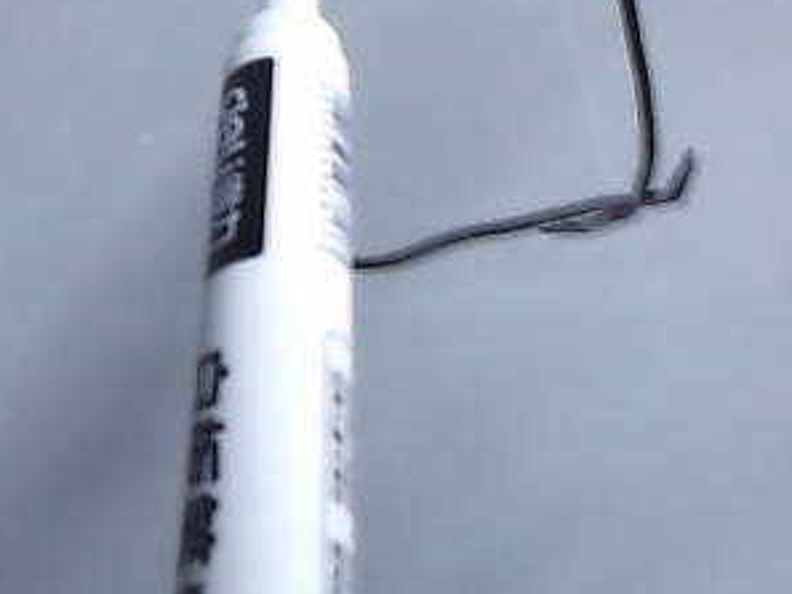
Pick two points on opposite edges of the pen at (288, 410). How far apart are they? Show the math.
Actual size ≈ 1.4 cm
Edge pixels: (196, 401), (347, 416)
Size in the image = √((347 − 196)² + (416 − 401)²) = 152 px
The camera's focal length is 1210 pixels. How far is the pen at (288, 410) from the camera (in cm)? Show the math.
Distance = focal length × actual size / size in the image = 1210 × 1.4 / 152 = 11.1 cm
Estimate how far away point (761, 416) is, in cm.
23.6
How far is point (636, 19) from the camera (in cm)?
20.2
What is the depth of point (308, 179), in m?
0.125
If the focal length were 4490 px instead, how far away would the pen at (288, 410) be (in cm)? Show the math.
Distance = focal length × actual size / size in the image = 4490 × 1.4 / 152 = 41.4 cm
